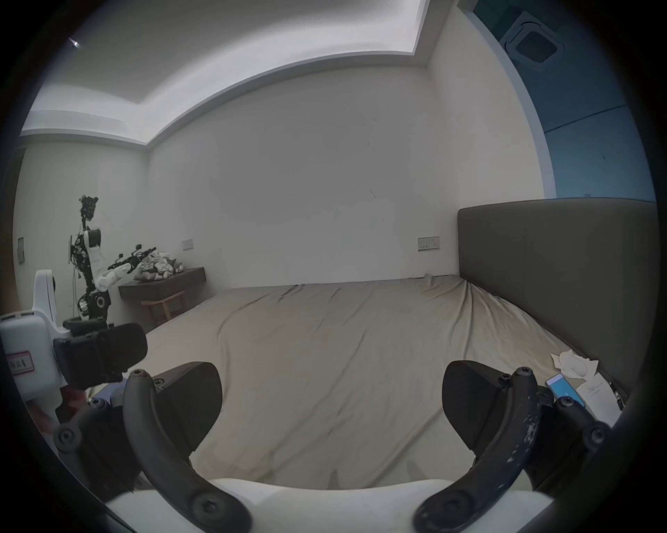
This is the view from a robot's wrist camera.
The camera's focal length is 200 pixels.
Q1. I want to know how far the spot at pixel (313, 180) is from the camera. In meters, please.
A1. Around 1.376 m.

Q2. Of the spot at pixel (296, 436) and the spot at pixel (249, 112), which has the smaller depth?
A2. The spot at pixel (296, 436).

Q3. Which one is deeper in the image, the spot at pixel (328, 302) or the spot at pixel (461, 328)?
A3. The spot at pixel (328, 302).

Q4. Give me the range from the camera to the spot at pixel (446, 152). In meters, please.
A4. Around 1.183 m.

